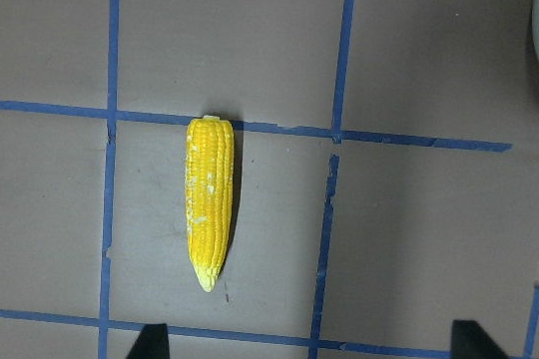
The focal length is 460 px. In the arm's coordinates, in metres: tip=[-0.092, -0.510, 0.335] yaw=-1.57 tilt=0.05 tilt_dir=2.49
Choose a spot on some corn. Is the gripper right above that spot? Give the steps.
Corn: at (211, 136)
Going straight down, the gripper lands at: (290, 176)
Error right in the image ≈ -0.080 m
Error up in the image ≈ 0.045 m
Image right, in the arm's axes = (cos(yaw), sin(yaw)) = (cos(-1.57), sin(-1.57)) = (0.001, -1.000)
Image up, in the arm's axes = (-sin(yaw), cos(yaw)) = (1.000, 0.001)
Move = error right · image right + error up · image up = -0.080 · (0.001, -1.000) + 0.045 · (1.000, 0.001) = (0.045, 0.080) m
New position = tip + move = (-0.092, -0.510) + (0.045, 0.080) = (-0.047, -0.430) m
Distance to move = √(0.045² + 0.080²) = 0.092 m
Lined up (within 0.02 m)? 0.092 ≥ 0.02, so no
